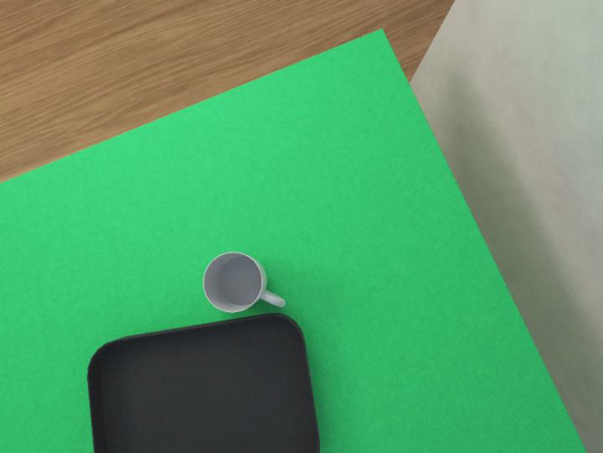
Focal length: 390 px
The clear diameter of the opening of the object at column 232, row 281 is 8 centimeters.
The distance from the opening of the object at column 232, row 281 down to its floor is 8 centimeters.
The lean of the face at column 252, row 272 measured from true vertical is 90 degrees.
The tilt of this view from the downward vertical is 7 degrees.
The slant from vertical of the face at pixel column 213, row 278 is 2 degrees.
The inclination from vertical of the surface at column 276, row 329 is 90 degrees.
